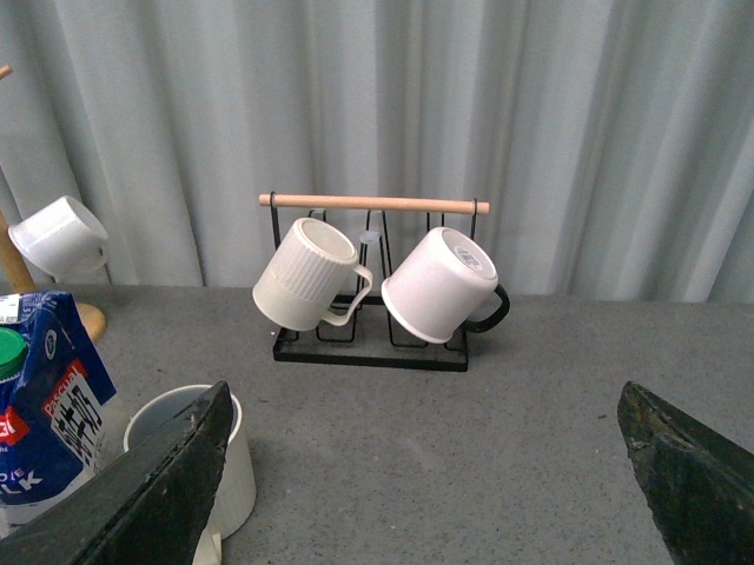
The estimated depth of the cup at (315,258) from the camera is 18.0 in.
The left/right displacement of the cup at (315,258) relative to the tool tip is 2.8 in to the left.
